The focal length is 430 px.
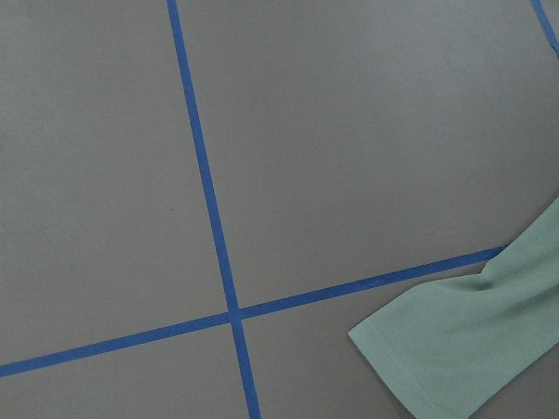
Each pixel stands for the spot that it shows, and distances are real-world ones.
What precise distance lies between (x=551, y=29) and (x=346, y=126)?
0.857 feet

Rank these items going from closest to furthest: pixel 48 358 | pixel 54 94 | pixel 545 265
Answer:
pixel 48 358 → pixel 545 265 → pixel 54 94

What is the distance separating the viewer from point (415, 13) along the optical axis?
0.48 metres

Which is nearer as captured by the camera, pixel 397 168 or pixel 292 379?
pixel 292 379

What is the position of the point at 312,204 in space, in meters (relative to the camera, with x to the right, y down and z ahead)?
(0.033, -0.005, 0.426)

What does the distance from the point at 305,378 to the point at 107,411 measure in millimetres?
177

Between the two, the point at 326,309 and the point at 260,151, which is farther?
the point at 260,151

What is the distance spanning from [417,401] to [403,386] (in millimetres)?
17

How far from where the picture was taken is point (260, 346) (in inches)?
15.52

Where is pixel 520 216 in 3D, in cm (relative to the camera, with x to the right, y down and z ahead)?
(23.8, 0.7, 42.9)

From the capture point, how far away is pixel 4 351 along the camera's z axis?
1.271 feet

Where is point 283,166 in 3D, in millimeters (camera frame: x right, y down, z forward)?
(4, -43, 435)

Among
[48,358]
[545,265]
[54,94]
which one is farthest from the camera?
[54,94]

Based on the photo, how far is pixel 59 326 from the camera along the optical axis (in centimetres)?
39.4

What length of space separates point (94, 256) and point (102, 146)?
0.367ft

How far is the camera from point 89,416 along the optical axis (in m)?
0.38

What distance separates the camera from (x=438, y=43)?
1.548 feet

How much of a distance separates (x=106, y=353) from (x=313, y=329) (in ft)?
0.62

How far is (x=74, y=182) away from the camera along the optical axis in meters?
0.43

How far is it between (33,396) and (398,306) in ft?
1.11

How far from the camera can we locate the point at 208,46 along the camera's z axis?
464 millimetres

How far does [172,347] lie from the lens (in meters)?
0.39
